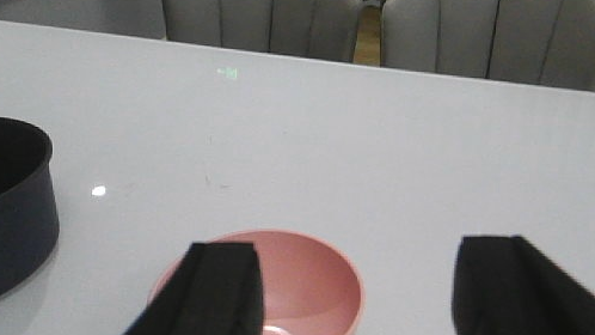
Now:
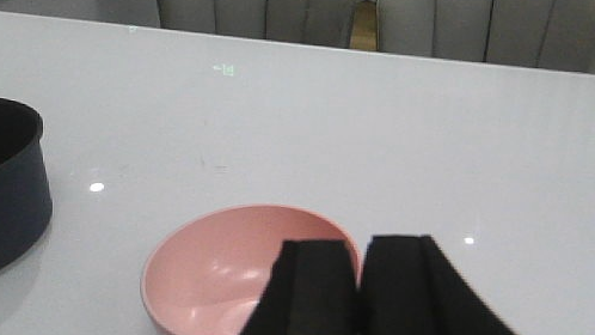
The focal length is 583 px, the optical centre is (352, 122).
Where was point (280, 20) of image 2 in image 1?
[284, 32]
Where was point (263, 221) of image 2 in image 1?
[266, 248]
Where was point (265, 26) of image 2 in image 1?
[270, 38]
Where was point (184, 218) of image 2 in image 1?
[188, 239]
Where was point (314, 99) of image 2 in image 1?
[318, 116]
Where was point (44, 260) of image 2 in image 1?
[51, 282]
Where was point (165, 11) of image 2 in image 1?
[171, 20]
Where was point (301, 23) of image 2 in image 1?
[306, 33]
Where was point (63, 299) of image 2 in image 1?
[69, 323]
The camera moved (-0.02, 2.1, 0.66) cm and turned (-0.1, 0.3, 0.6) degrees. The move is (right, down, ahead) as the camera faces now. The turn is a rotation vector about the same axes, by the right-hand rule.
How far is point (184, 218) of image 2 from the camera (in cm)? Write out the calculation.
Match in image 1: (188, 239)
Lens distortion: small
Without the rotation = (188, 239) rotated by (0.1, -0.3, -0.6) degrees = (186, 240)
Shift in y = 240 - 218 = 22 px
Pixels from centre = 240 - 122 = 118 px
Depth = (focal length * move down - pixels from centre * move ahead) / shift = (583 * 2.1 - 118 * 0.66) / 22 = (1224.3 - 77.88) / 22 = 1146.42 / 22 = 52.1 cm
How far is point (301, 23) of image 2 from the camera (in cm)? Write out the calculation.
Match in image 1: (306, 33)
Lens distortion: small
Without the rotation = (306, 33) rotated by (0.1, -0.3, -0.6) degrees = (302, 32)
Shift in y = 32 - 23 = 9 px, too small to triangulate
Depth by eye ~ 136.8 cm
